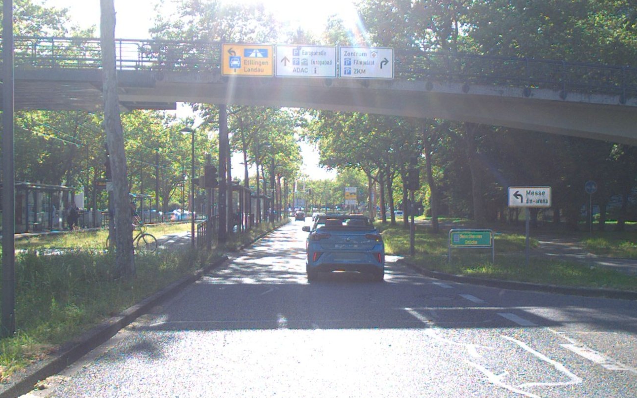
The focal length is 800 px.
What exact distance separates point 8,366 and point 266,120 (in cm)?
4610

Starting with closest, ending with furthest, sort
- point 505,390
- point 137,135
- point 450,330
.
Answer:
point 505,390
point 450,330
point 137,135

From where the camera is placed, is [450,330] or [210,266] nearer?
[450,330]

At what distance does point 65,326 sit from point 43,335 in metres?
0.58

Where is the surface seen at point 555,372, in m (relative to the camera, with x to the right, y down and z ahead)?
(2.26, 1.58, 7.63)

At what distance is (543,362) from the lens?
8.09 meters

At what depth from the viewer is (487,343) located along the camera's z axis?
9074 millimetres

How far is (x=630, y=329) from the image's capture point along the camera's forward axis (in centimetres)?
1036

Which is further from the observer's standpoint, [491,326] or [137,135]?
[137,135]

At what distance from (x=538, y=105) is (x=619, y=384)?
22.2 m

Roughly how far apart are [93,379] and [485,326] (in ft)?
17.9

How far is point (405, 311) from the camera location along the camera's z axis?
39.8 feet

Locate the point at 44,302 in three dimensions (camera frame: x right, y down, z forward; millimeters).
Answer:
(-3949, 1417, 11383)

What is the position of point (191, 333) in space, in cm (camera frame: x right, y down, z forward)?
(-157, 159, 983)

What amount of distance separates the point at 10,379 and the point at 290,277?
40.4 ft

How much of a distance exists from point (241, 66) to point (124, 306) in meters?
15.4

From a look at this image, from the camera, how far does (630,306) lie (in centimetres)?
1310

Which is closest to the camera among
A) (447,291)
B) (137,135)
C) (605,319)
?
(605,319)

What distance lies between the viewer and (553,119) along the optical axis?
92.9ft

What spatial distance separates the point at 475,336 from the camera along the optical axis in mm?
9736

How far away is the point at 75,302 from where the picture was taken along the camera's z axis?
11.8 meters

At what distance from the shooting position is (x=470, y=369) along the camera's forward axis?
768cm

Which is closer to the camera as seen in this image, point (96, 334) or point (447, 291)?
point (96, 334)
